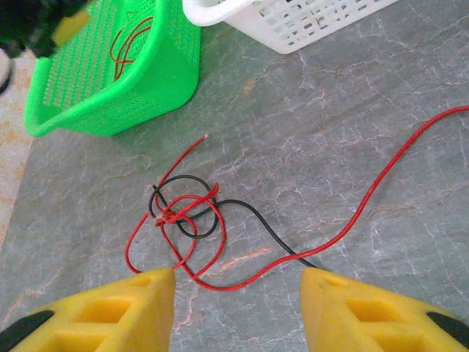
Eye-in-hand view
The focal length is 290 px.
Suppose the green plastic basket at (75, 95) gets flicked horizontally so it leaves the picture as soon as possible. Does it go left or right?
(1) left (2) right
Answer:
(1) left
To blur out the green plastic basket at (75, 95) for privacy, which half of the image can stay sharp, left or right?
(1) left (2) right
Answer:
(2) right
